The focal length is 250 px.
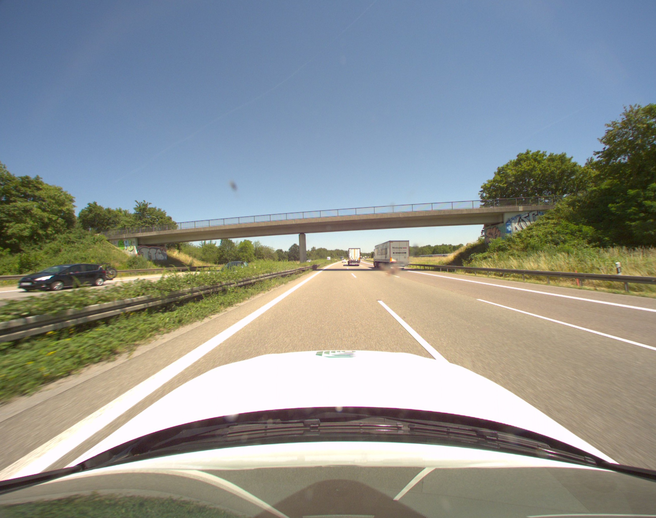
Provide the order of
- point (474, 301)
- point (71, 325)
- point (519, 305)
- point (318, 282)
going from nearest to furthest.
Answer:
point (71, 325) < point (519, 305) < point (474, 301) < point (318, 282)

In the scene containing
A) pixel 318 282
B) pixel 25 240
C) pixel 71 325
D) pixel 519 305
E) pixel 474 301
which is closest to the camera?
pixel 71 325

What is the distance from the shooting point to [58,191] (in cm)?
3512

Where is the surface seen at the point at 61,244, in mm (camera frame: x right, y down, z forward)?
(-37828, -1830, 34196)

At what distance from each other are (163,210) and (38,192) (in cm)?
1747

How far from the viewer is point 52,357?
11.1 ft

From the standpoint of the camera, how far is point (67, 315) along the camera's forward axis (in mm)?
4220

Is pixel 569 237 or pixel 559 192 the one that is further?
pixel 559 192

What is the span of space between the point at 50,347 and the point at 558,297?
47.1 ft

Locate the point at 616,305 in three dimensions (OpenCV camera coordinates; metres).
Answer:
(8.99, 1.49, 7.79)

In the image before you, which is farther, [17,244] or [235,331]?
[17,244]

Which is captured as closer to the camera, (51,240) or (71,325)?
(71,325)

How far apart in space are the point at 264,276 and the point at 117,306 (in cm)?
851

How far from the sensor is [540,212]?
28.7 m

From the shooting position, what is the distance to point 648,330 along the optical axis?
5106 mm

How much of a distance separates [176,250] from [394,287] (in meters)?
52.0

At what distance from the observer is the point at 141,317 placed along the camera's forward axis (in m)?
5.70

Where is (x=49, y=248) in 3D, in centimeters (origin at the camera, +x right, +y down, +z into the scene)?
(-3796, -118, 3296)

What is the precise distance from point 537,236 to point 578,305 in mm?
20581

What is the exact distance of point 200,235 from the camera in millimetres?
38194

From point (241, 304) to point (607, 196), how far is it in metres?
33.1

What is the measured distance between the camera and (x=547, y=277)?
679 inches

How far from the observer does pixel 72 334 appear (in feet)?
14.0
